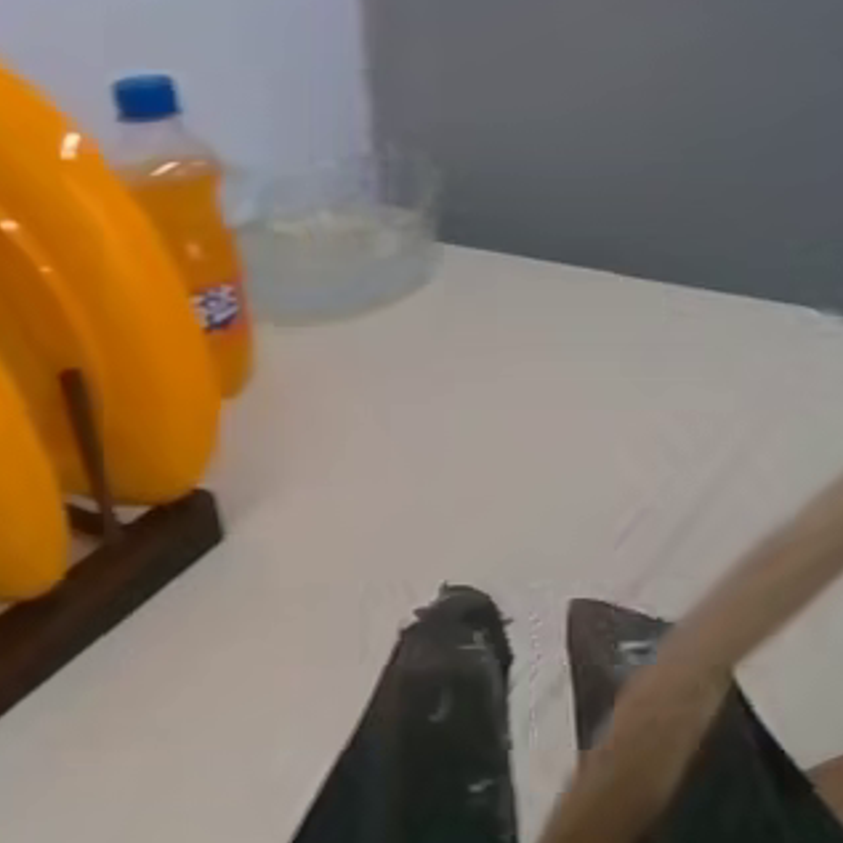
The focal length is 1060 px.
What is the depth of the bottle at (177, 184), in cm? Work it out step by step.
Actual span ≈ 15.1 cm
Edges: (129, 78), (252, 347)
Span in pixels = √((252 − 129)² + (347 − 78)²) = 296 px
Depth = focal length × actual span ÷ span in pixels = 1060 × 15.1 ÷ 296 = 54.1 cm
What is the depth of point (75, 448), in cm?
43.4
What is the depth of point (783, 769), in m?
0.069
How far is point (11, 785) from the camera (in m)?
0.356
